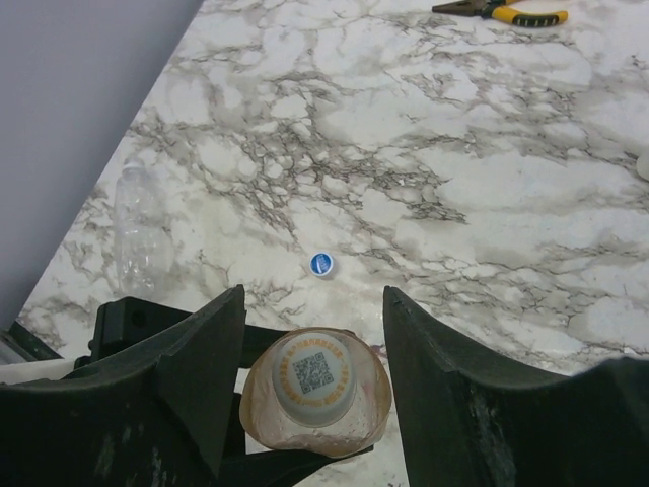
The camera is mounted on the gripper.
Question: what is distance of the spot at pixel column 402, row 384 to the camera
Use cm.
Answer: 10.5 cm

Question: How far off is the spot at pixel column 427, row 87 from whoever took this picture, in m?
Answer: 0.507 m

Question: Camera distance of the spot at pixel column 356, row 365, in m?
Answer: 0.179 m

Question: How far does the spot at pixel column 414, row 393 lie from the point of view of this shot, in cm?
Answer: 8.9 cm

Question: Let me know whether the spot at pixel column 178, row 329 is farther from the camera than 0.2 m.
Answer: nope

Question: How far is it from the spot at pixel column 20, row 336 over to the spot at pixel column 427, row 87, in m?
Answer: 0.688 m

